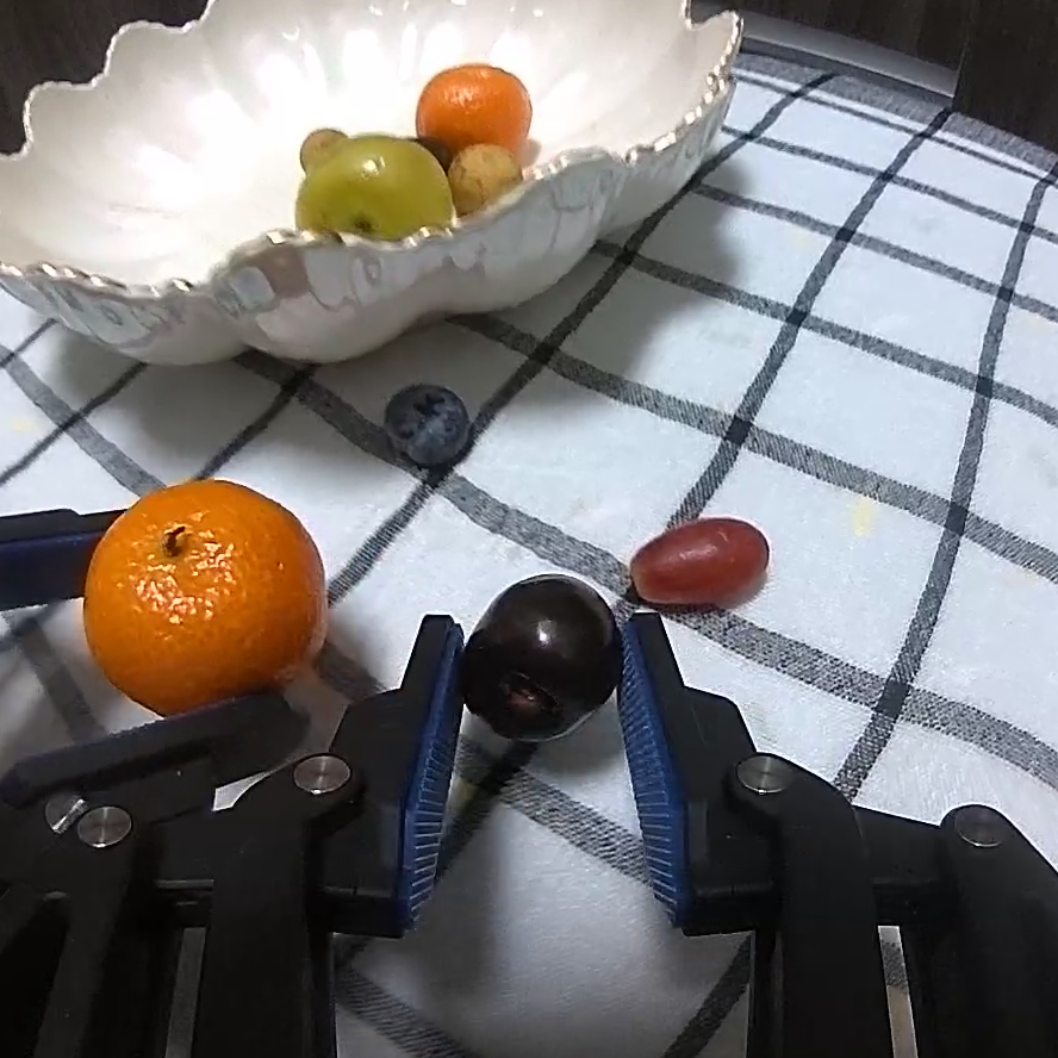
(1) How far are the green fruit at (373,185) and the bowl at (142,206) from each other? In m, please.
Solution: Around 0.140 m, point to point.
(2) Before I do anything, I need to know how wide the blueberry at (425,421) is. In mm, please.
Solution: About 22 mm across.
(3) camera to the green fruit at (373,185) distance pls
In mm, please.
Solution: I'd say 194 mm.
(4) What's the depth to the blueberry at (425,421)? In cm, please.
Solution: Approximately 18.0 cm.
